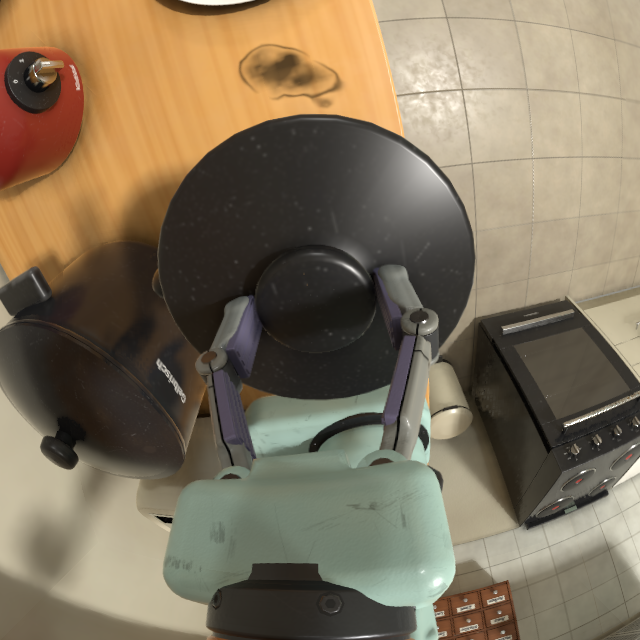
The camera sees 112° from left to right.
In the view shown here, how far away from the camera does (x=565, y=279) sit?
4.575 ft

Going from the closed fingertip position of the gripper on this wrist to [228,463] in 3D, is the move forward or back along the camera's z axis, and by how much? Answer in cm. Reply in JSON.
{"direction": "back", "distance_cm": 5.2}

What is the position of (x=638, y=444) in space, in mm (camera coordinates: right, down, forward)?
(1201, 469, 757)

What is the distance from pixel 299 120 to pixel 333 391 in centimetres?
13.6

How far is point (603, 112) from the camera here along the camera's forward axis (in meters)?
0.87

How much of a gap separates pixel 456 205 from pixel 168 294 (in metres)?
0.13

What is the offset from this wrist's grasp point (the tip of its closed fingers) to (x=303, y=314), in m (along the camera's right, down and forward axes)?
(-0.005, 0.000, 0.002)

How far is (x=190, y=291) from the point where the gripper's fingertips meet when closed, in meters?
0.06

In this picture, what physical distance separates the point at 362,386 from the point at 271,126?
13.5cm

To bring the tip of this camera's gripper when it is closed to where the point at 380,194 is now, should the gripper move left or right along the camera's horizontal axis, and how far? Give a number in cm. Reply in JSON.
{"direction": "right", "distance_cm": 2.4}

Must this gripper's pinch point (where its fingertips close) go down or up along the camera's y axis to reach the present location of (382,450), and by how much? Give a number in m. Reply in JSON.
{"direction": "down", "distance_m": 0.030}

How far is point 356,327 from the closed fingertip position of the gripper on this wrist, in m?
0.02

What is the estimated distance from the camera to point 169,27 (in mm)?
215

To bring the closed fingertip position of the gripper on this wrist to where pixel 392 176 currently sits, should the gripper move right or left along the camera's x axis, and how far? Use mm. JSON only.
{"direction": "right", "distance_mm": 29}

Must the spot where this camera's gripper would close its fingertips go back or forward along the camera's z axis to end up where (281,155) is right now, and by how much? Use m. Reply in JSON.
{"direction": "back", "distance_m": 0.022}

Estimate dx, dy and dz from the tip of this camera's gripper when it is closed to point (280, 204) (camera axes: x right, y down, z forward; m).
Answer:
(-0.013, -0.041, -0.011)

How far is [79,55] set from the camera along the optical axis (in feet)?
0.70

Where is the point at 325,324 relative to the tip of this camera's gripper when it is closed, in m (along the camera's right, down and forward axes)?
(0.004, 0.004, 0.005)

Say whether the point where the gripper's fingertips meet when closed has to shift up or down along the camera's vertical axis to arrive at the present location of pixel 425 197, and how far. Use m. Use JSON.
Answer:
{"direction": "up", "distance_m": 0.045}

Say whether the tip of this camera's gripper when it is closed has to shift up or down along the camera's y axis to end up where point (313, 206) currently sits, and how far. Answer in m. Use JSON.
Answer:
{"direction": "up", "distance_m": 0.040}
